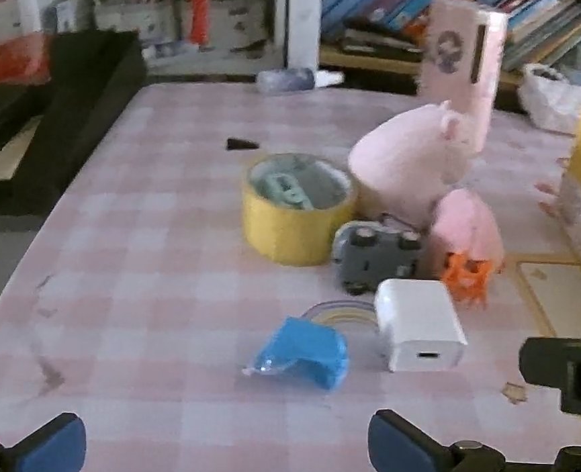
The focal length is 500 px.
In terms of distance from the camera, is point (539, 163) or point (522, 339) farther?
point (539, 163)

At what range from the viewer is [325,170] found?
1.285ft

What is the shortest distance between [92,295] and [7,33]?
0.636 meters

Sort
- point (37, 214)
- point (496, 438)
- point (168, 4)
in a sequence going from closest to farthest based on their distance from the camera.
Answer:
point (496, 438), point (37, 214), point (168, 4)

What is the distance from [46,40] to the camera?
621 mm

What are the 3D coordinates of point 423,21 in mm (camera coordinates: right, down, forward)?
(211, -336, 713)

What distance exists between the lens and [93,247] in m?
0.351

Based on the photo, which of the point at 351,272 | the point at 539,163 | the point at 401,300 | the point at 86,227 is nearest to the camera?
the point at 401,300

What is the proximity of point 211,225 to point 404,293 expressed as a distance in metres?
0.162

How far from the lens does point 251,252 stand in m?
0.356

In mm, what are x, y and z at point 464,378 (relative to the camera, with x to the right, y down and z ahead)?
(104, 80, 274)

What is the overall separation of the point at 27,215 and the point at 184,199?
0.518 ft

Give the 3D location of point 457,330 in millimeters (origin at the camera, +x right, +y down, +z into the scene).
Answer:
(96, 51, 272)

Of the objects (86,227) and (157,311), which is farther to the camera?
(86,227)

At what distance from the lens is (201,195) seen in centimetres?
41.8

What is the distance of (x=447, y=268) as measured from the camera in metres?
0.313

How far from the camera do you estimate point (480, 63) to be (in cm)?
46.7

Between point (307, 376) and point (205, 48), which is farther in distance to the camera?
point (205, 48)

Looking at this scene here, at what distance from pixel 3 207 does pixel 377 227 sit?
1.130 feet

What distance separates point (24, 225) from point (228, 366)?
298mm

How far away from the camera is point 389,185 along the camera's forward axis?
35.8cm

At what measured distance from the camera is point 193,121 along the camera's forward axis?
0.555 m

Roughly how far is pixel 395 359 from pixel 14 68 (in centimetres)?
57.5
